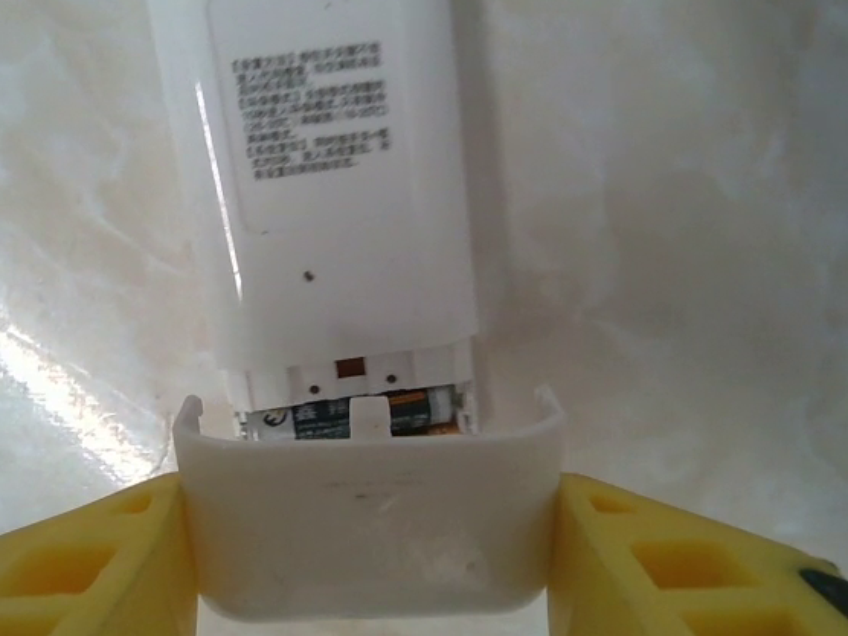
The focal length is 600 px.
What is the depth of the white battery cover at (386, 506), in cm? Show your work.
True size ~ 5.1 cm
Opposite edges: (188, 510), (552, 503)
Apparent size = sqrt((552 - 188)**2 + (510 - 503)**2) = 364 px
Depth = focal length * true size / apparent size = 600 * 5.1 / 364 = 8.4 cm
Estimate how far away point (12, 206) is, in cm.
12.1
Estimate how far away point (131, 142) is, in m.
0.121
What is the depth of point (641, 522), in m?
0.074
